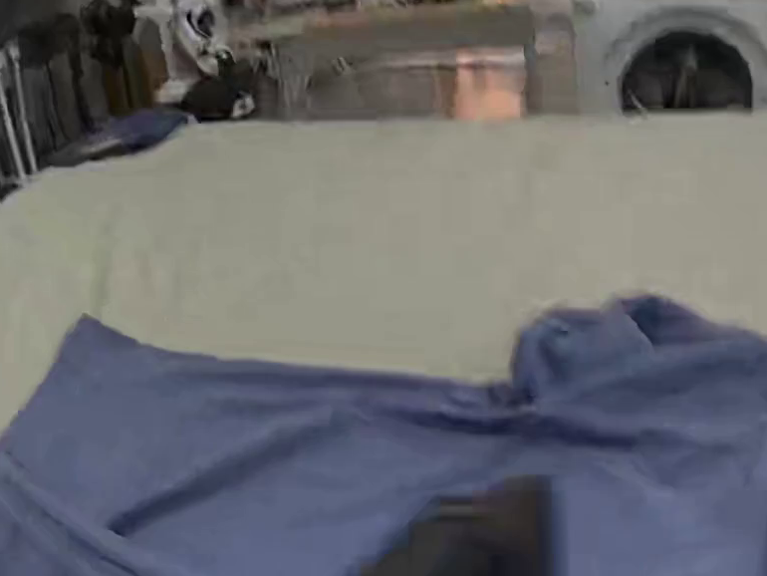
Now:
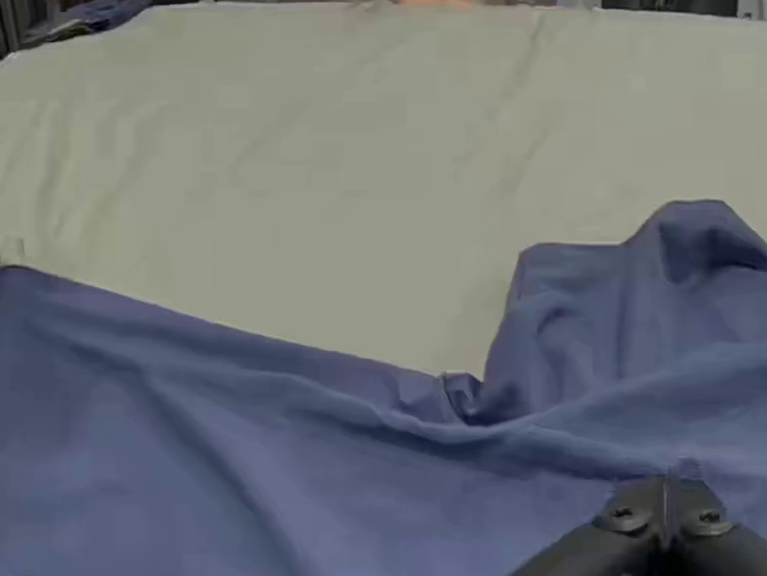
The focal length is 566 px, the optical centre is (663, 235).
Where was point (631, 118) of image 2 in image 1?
[624, 248]
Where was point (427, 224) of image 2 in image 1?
[428, 377]
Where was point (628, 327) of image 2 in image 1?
[599, 481]
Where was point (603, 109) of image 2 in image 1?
[598, 240]
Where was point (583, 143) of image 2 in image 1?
[575, 281]
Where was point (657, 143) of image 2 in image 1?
[647, 276]
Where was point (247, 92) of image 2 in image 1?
[271, 229]
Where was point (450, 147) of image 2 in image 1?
[452, 293]
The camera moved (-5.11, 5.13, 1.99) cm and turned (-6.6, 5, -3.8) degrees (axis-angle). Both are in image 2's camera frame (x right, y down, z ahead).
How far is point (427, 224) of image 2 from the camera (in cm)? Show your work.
Match in image 1: (428, 377)
Lens distortion: too large to triangulate
Estimated depth ~ 33.3 cm
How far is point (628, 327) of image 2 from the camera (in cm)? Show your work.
Match in image 1: (599, 481)
Lens distortion: too large to triangulate
Estimated depth ~ 27.9 cm
